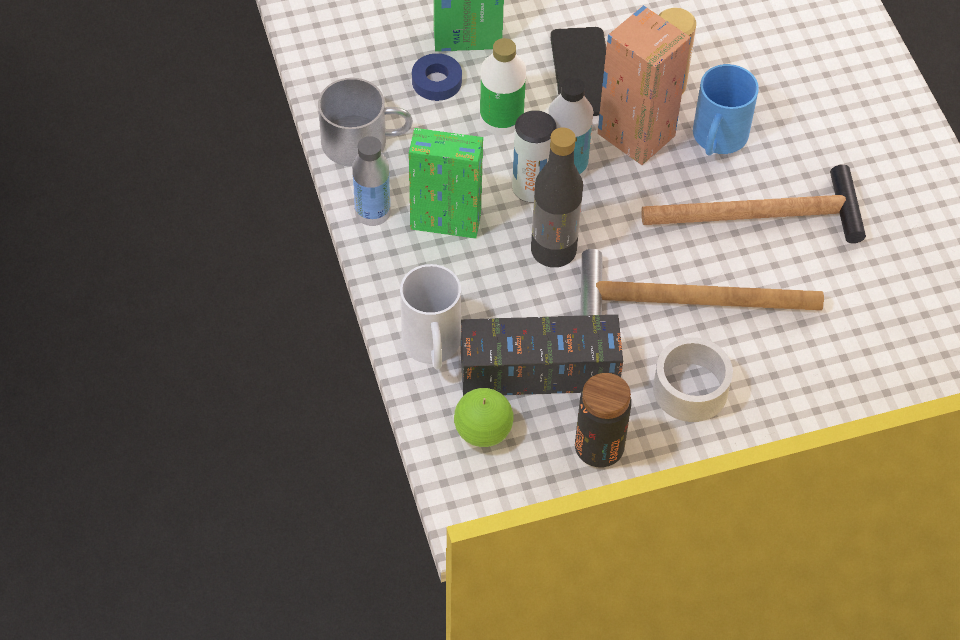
> depth from camera for the mug located at (434, 328)
Roughly 2.4 m from the viewpoint.
> How far away from the viewer does the point at (959, 89) sit?
Around 3.8 m.
> I'd like to know which is nearer the camera: the point at (226, 601) or the can located at (530, 151).
The can located at (530, 151) is in front.
> quick check: the point at (758, 228) or the point at (393, 458) closer to cam?
Going with the point at (758, 228).
> Depth to the point at (662, 284), please.
Around 2.5 m.
> Which one is closer up, the point at (588, 613) or the point at (304, 176)?
The point at (588, 613), I think.
> Measure the mug located at (434, 328) to the can located at (530, 151), straight line.
~0.3 m
